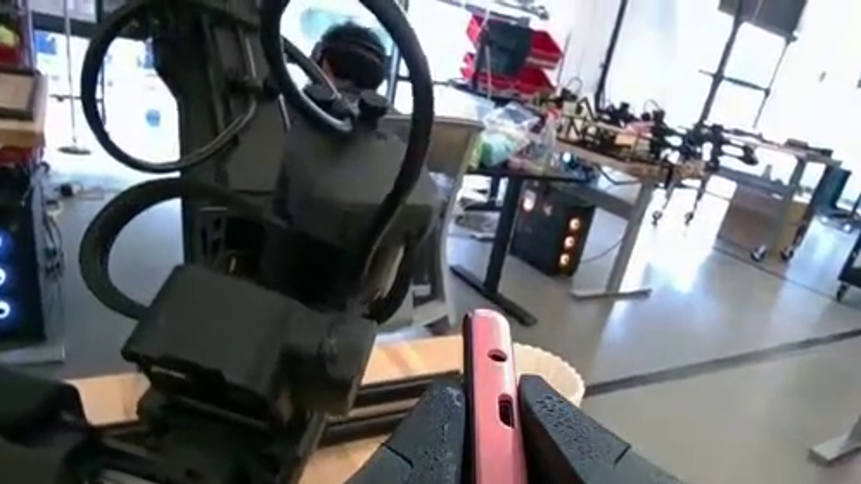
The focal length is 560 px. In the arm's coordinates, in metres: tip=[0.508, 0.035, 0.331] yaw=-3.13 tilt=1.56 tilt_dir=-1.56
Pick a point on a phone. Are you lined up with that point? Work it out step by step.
Phone: at (490, 467)
Going straight down, the gripper lands at: (501, 405)
Error right in the picture ≈ -0.005 m
Error up in the picture ≈ -0.028 m
Picture right, in the arm's axes = (cos(yaw), sin(yaw)) = (cos(-3.13), sin(-3.13)) = (-1.000, -0.012)
Picture up, in the arm's axes = (-sin(yaw), cos(yaw)) = (0.012, -1.000)
Move = error right * picture right + error up * picture up = -0.005 * (-1.000, -0.012) + (-0.028) * (0.012, -1.000) = (0.005, 0.028) m
New position = tip + move = (0.508, 0.035) + (0.005, 0.028) = (0.513, 0.063) m
Length of the move = sqrt(0.005^2 + 0.028^2) = 0.028 m
Lined up (within 0.02 m)? 0.028 >= 0.02, so no
